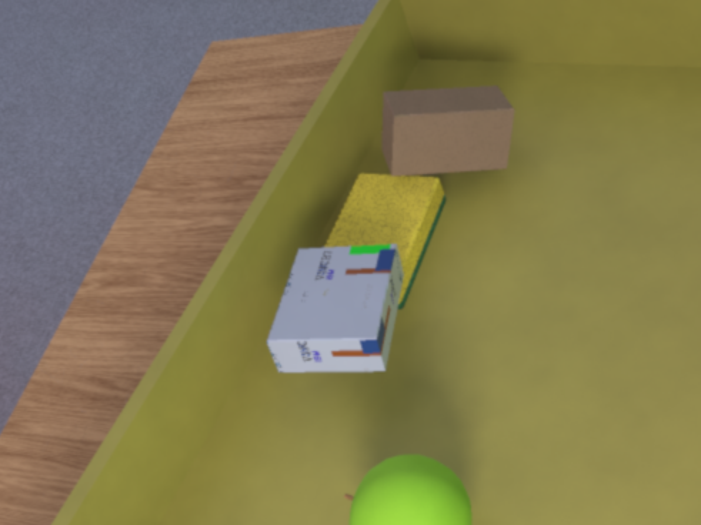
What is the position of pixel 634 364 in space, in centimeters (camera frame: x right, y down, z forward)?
(16.9, 6.1, 47.6)

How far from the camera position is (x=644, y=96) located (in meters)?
0.606

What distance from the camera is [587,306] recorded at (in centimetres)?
51.1

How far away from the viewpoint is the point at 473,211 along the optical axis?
592mm

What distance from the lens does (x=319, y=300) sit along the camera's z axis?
501mm

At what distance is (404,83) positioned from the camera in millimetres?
708

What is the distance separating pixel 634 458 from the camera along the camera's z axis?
17.36 inches

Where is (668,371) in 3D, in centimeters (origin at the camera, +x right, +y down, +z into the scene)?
(18.5, 6.4, 46.6)

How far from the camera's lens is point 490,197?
59.5cm

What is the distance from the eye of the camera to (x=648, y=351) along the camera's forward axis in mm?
478

